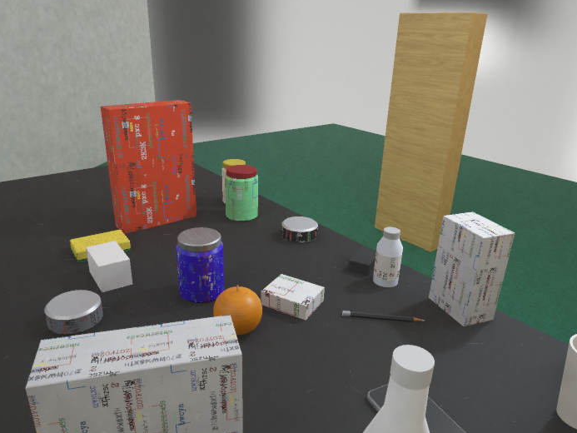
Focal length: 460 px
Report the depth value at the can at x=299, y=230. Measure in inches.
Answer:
40.7
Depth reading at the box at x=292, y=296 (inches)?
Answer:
30.9
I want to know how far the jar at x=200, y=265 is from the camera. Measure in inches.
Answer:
30.4
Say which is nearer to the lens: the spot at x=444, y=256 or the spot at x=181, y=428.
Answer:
spot at x=181, y=428
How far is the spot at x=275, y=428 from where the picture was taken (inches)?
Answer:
22.0
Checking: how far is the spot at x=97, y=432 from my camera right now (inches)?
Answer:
14.6
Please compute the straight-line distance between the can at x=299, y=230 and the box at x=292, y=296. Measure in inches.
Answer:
10.7
